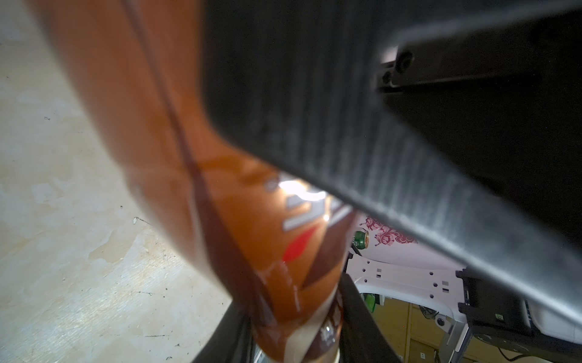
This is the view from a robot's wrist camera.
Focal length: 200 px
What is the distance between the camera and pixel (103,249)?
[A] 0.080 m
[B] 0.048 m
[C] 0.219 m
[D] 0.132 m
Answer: C
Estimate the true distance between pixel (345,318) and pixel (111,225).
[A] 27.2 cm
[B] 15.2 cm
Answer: A
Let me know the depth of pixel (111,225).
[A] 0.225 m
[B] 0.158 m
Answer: A
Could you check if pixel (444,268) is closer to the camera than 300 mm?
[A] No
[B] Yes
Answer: A
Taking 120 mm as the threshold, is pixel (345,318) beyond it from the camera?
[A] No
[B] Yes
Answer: A
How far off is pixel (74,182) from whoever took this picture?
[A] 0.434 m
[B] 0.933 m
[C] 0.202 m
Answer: C
